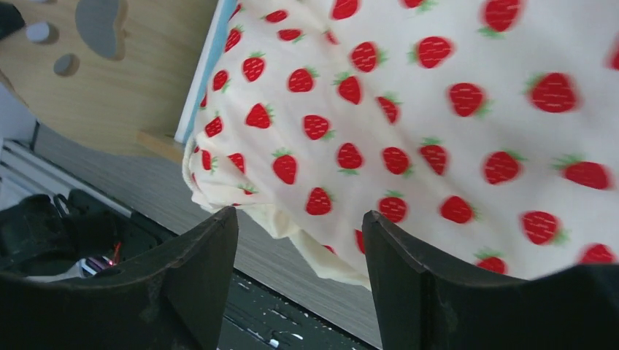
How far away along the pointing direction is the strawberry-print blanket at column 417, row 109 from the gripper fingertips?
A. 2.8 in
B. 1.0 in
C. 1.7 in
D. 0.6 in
C.

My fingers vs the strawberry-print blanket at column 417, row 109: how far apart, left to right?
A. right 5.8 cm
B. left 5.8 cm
A.

